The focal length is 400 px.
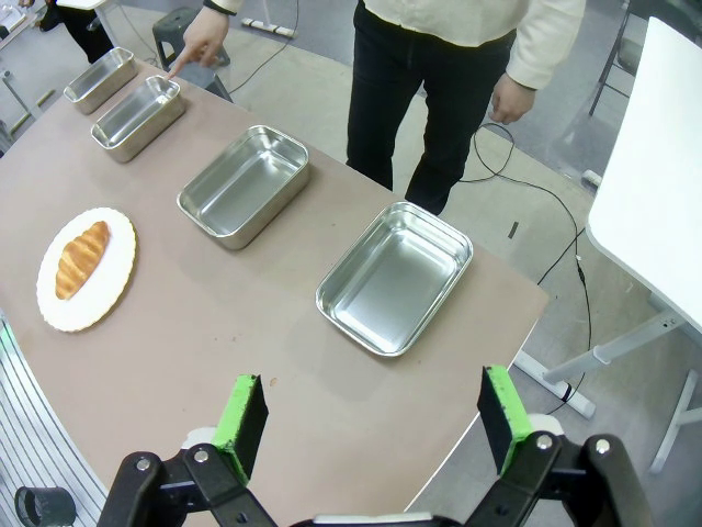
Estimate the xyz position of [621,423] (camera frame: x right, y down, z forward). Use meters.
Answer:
(1.002, 0.564, 1.157)

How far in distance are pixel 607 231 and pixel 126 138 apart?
2.726 feet

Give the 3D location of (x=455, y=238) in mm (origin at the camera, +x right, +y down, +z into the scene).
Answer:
(130, -41, 485)

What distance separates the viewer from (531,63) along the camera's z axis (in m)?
0.566

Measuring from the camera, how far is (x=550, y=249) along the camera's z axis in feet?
4.923

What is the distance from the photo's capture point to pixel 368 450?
16.97 inches

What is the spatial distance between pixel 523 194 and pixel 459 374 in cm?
140.1

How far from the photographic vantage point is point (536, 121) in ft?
5.948

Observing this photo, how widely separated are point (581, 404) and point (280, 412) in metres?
1.183

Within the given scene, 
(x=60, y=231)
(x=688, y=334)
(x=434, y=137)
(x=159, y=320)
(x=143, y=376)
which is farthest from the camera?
(x=688, y=334)

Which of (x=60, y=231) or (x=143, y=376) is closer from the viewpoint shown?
(x=143, y=376)

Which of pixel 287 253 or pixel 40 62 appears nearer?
pixel 287 253

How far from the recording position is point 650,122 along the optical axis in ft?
2.108

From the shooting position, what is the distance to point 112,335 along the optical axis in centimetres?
51.0

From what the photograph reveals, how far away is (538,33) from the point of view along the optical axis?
0.522 m

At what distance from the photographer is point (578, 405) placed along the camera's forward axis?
117.6 cm

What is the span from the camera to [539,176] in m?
1.662

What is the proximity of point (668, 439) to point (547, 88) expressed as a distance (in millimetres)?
1905

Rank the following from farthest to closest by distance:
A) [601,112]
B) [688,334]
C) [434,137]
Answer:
[601,112], [688,334], [434,137]

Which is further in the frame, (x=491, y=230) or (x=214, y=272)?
(x=491, y=230)

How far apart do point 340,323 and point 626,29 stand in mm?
3607

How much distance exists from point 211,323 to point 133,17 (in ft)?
11.929

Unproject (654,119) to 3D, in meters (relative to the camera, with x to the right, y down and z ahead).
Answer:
(0.670, -0.337, 0.648)
